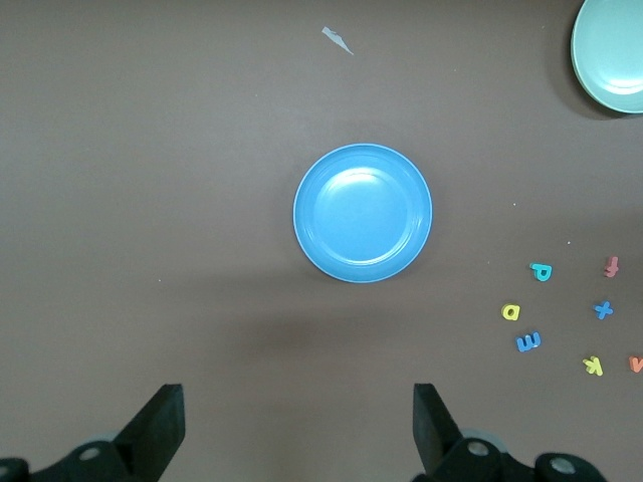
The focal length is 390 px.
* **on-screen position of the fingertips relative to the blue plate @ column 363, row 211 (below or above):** below
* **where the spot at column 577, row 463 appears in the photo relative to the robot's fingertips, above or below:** below
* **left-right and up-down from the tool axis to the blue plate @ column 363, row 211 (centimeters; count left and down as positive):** -6.5, -7.6
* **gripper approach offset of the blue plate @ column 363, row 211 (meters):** 0.410
